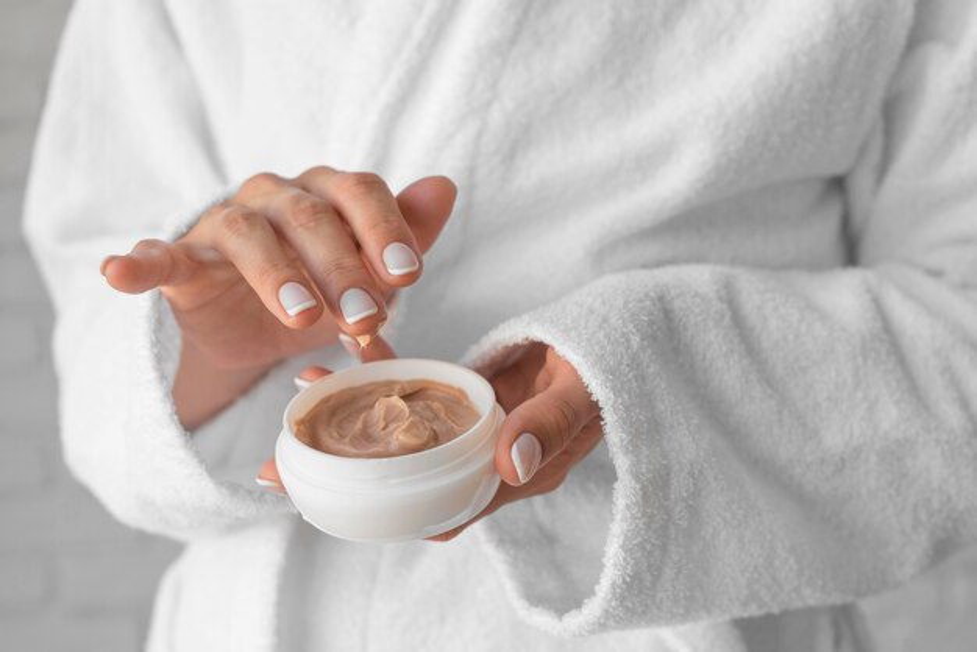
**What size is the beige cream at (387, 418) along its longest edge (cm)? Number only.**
6.6

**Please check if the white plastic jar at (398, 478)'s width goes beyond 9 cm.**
no

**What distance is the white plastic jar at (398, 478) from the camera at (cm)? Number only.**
55.5

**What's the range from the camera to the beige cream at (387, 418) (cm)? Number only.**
59.6

